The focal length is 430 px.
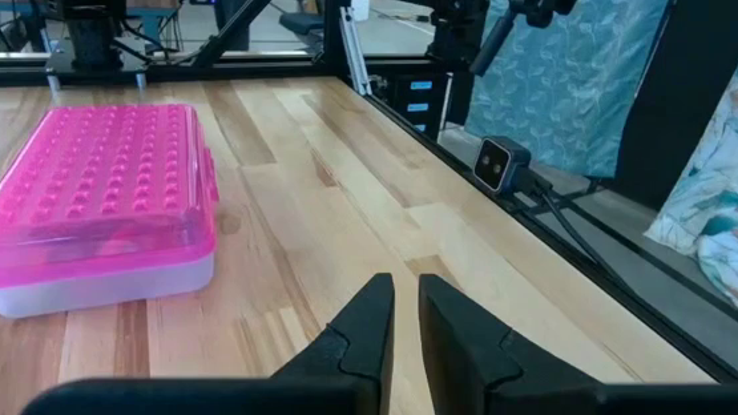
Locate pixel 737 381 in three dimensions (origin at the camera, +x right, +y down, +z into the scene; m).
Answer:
(0.228, 0.108, 0.259)

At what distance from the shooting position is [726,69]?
1.396 meters

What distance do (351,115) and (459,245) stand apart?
30.9 cm

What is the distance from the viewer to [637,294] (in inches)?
12.68

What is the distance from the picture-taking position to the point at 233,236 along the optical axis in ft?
1.122

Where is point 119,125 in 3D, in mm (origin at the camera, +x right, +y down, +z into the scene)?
(-207, -68, 358)

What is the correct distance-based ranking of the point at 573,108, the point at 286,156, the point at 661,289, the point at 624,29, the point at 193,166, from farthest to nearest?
the point at 573,108, the point at 624,29, the point at 286,156, the point at 661,289, the point at 193,166

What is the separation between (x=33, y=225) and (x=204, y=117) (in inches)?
13.32

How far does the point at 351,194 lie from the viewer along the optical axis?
0.416 meters

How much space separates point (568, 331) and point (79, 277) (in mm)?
308

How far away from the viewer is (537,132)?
82.71 inches

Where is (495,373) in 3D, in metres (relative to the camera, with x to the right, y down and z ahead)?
(0.018, 0.023, 0.060)

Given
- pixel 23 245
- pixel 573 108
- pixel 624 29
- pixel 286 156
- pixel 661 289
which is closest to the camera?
pixel 23 245

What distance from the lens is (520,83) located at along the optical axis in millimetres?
2141

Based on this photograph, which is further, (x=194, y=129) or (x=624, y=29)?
(x=624, y=29)

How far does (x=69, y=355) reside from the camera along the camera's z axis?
0.236 metres

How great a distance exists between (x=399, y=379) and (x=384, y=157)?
0.299 m

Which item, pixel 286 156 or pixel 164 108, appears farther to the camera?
pixel 286 156

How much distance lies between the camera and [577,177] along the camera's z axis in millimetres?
2005

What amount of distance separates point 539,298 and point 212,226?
0.236m

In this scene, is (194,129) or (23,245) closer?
(23,245)

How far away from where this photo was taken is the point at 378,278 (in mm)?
101

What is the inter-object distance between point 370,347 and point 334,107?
0.589 m
